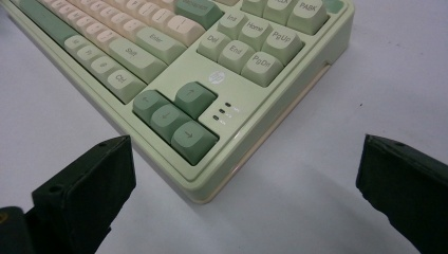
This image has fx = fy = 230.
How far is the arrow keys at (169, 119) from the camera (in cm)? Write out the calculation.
Physical size ≈ 1.6 cm
Edge pixels: (157, 133), (178, 110)
Apparent size = √((178 - 157)² + (133 - 110)²) = 31 px
Depth = focal length · physical size / apparent size = 230 · 1.6 / 31 = 11.9 cm
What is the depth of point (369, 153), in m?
0.078
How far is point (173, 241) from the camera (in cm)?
11.7
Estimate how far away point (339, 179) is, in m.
0.119
